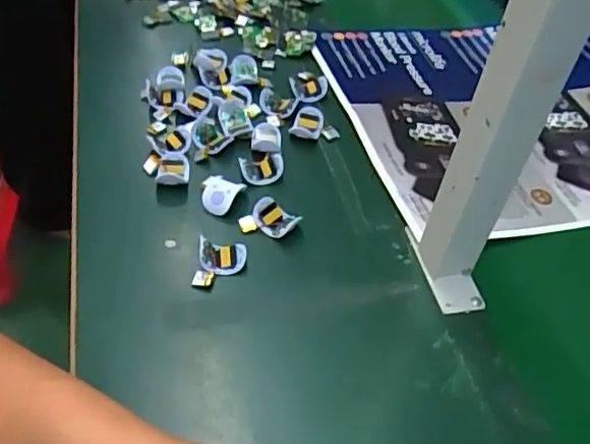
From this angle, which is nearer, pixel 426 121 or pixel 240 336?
pixel 240 336

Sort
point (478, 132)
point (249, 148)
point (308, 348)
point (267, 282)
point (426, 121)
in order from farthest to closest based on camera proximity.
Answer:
point (426, 121)
point (249, 148)
point (267, 282)
point (308, 348)
point (478, 132)

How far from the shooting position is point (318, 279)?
530mm

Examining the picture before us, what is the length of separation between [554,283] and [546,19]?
327 millimetres

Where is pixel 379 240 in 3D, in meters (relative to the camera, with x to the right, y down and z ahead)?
(0.079, 0.017, 0.563)

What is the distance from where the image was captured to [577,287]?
58.7 cm

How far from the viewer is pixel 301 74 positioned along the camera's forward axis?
2.382 feet

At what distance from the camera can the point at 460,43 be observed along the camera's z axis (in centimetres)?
82.4

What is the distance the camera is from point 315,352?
474 mm

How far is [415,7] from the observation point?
1.14 meters

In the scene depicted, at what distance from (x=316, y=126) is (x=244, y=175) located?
0.366ft

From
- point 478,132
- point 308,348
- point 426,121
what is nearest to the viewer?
point 478,132

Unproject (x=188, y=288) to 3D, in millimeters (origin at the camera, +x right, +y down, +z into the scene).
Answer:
(-90, 56, 514)

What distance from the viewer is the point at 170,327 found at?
1.616ft

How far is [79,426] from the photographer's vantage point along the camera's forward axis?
0.996 feet

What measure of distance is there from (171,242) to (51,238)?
1.02 m

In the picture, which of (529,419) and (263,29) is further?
(263,29)

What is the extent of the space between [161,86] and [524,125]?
0.43m

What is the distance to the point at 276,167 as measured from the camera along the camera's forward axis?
1.974 feet

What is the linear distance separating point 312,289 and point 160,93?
312 millimetres

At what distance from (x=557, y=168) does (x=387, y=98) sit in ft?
0.68

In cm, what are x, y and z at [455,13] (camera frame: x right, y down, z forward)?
(29.8, -38.7, 112.6)

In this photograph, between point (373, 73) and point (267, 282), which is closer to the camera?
point (267, 282)
